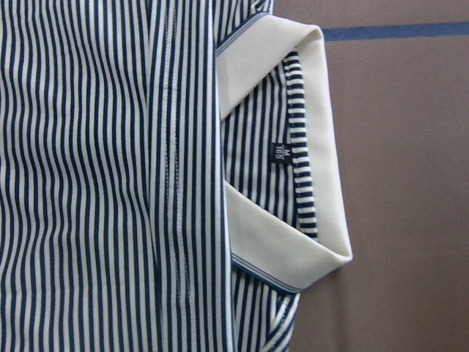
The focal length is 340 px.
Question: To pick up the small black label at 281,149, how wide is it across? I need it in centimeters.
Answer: 1.3 centimeters

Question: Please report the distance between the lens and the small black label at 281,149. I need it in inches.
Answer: 9.0 inches

